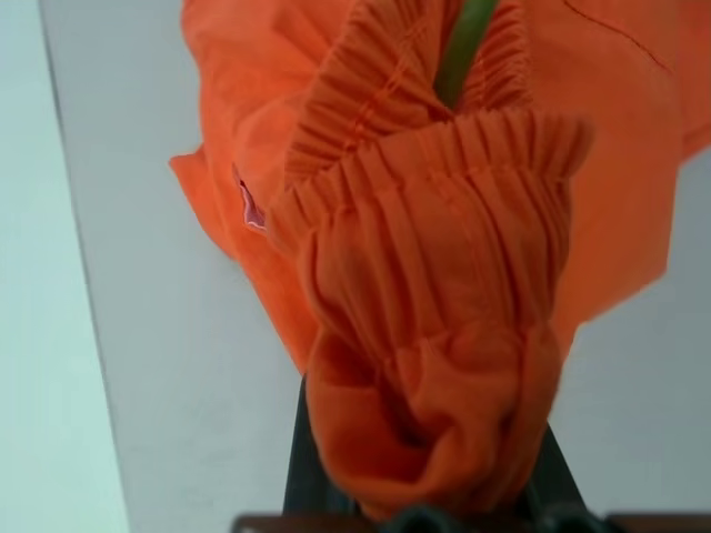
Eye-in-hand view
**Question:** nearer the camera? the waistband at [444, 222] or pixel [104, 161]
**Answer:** waistband at [444, 222]

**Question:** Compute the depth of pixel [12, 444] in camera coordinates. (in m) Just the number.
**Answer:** 0.296

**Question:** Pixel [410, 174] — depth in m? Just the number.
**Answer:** 0.067

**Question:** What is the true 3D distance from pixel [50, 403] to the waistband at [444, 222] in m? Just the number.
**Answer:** 0.329

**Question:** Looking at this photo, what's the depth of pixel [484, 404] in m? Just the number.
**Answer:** 0.063

